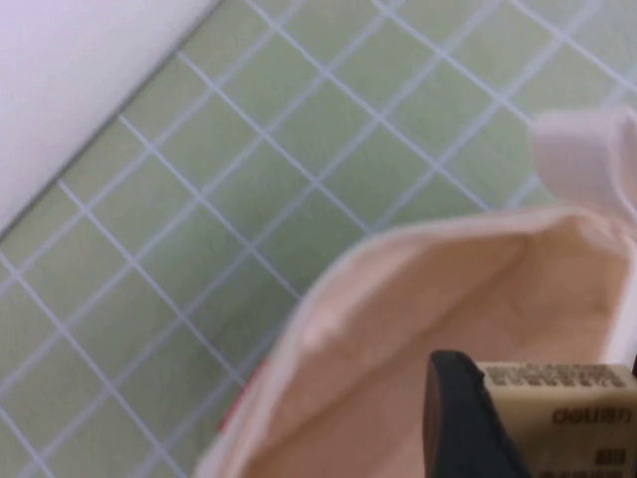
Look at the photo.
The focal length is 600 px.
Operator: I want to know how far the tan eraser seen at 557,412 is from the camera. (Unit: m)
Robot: Measured from the camera, the tan eraser seen at 557,412 is 0.102 m away.
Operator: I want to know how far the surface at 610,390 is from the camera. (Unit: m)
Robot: Measured from the camera, the surface at 610,390 is 0.103 m away.
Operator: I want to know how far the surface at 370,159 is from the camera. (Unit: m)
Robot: Measured from the camera, the surface at 370,159 is 0.334 m away.
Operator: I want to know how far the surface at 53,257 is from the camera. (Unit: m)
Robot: Measured from the camera, the surface at 53,257 is 0.342 m away.
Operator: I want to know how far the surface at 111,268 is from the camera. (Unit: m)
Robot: Measured from the camera, the surface at 111,268 is 0.335 m away.
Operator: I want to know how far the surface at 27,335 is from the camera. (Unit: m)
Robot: Measured from the camera, the surface at 27,335 is 0.332 m away.
